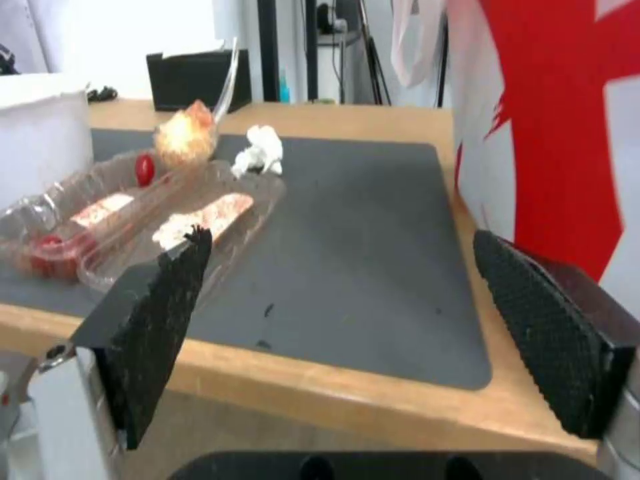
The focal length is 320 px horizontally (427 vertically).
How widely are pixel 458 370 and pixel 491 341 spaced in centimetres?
3.4

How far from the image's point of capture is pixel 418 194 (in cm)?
39.0

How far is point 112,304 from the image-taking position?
8.3cm

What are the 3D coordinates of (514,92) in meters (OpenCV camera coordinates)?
(0.106, -0.060, 0.177)

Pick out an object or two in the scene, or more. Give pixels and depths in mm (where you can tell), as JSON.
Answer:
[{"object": "crumpled tissue", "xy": [259, 152], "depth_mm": 436}, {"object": "knotted clear bag", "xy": [183, 137]}, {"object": "clear clamshell box", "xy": [133, 220]}, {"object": "takeout bag", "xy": [567, 119], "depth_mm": 151}]

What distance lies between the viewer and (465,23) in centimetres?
21.7

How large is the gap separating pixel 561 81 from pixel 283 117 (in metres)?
0.591

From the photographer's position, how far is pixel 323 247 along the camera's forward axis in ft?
1.009

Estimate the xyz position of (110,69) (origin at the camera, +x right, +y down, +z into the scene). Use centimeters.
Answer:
(-61.2, -37.0, 94.0)

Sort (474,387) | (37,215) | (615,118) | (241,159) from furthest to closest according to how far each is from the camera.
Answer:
(241,159), (37,215), (474,387), (615,118)

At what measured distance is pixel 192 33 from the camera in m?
0.860

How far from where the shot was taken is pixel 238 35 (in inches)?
38.11

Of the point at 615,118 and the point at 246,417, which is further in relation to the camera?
the point at 246,417

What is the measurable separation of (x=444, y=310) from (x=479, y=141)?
9.4 cm

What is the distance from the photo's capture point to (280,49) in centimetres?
121.2

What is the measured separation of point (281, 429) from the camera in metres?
0.209

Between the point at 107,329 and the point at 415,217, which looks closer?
the point at 107,329

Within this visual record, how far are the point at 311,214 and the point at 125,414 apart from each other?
28.8 cm
